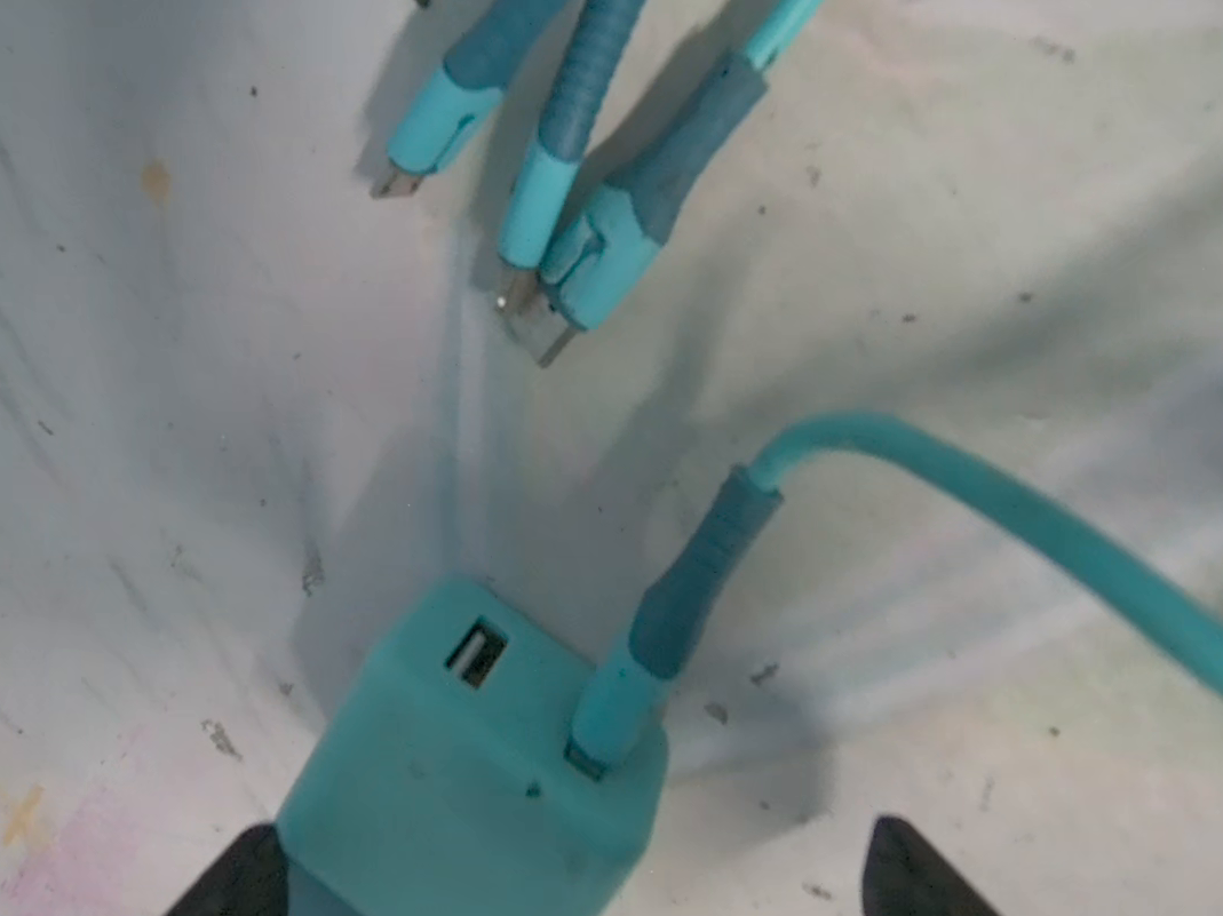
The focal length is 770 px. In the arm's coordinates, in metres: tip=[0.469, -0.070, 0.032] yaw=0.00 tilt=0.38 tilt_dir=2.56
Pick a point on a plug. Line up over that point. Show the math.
Plug: pixel (475, 815)
Going straight down, the gripper lands at: (561, 859)
Gap right in the image ≈ -0.009 m
Gap up in the image ≈ 0.007 m
Image right, in the arm's axes = (cos(yaw), sin(yaw)) = (cos(0.00), sin(0.00)) = (1.000, 0.000)
Image up, in the arm's axes = (-sin(yaw), cos(yaw)) = (0.000, 1.000)
Move = gap right × image right + gap up × image up = -0.009 × (1.000, 0.000) + 0.007 × (0.000, 1.000) = (-0.009, 0.007) m
New position = tip + move = (0.469, -0.070) + (-0.009, 0.007) = (0.460, -0.063) m
Distance to move = √((-0.009)² + 0.007²) = 0.011 m
Lined up to begin with (within 0.02 m)? 0.011 < 0.02, so yes
